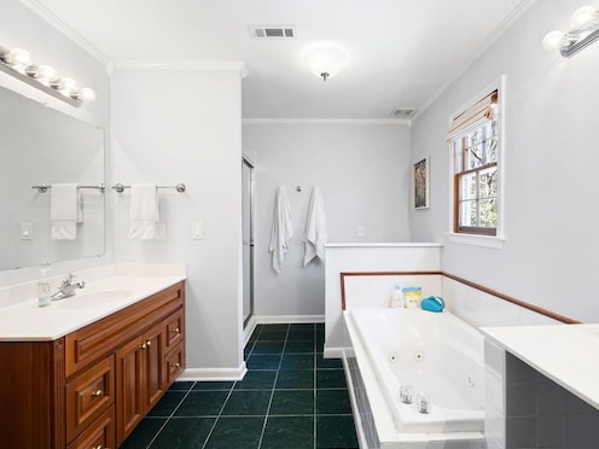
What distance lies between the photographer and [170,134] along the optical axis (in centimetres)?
242

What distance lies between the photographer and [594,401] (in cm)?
63

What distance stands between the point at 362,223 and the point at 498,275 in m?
1.88

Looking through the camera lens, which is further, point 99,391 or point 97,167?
point 97,167

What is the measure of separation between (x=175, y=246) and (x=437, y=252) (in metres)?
2.22

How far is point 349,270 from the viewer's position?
2732 millimetres

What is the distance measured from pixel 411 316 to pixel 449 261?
0.58 m

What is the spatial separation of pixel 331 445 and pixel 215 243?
155 cm

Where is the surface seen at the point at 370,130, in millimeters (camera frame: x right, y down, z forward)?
(859, -1118, 3614)

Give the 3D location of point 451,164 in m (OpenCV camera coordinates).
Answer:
(1.29, -0.51, 2.52)

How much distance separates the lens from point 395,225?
363cm

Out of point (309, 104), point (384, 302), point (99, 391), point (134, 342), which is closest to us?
point (99, 391)

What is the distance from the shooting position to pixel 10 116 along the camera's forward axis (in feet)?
5.55

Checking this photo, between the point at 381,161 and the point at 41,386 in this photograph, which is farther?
the point at 381,161

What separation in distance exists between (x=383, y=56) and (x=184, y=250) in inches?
81.9

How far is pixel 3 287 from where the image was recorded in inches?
64.6

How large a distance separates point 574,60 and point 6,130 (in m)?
2.75

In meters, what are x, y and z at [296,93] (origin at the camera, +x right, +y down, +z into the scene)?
(-0.01, -1.23, 2.89)

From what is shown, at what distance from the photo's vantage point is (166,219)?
244 cm

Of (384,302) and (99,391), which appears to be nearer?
(99,391)

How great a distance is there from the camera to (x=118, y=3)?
1753mm

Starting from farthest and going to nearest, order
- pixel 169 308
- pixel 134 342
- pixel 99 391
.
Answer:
pixel 169 308 > pixel 134 342 > pixel 99 391

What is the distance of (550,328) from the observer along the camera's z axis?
106cm
